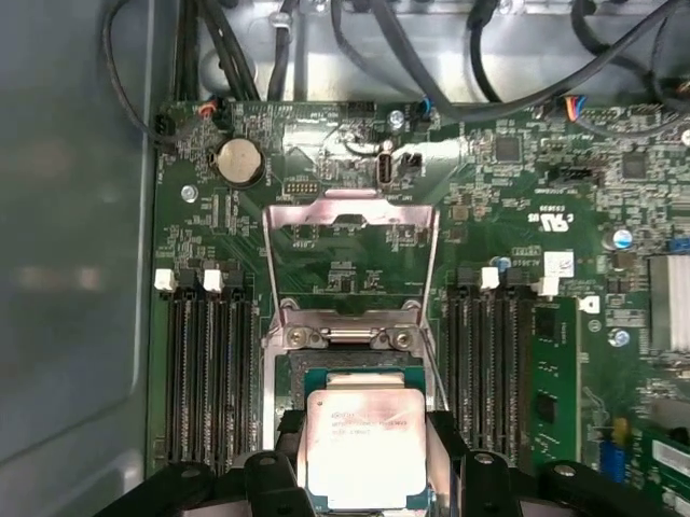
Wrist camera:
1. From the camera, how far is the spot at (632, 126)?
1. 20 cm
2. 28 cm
1
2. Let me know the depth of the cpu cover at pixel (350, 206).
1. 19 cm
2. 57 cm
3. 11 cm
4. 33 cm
1
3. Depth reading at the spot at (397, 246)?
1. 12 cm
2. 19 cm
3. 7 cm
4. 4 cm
2
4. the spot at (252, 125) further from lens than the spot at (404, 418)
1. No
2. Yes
2
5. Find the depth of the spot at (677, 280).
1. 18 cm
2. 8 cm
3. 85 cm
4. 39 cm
1
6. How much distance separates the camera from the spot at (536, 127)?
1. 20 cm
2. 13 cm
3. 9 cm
1
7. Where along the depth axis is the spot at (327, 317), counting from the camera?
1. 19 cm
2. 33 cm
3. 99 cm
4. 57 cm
1
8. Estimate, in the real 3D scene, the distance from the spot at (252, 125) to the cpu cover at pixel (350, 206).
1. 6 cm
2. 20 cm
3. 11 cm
1
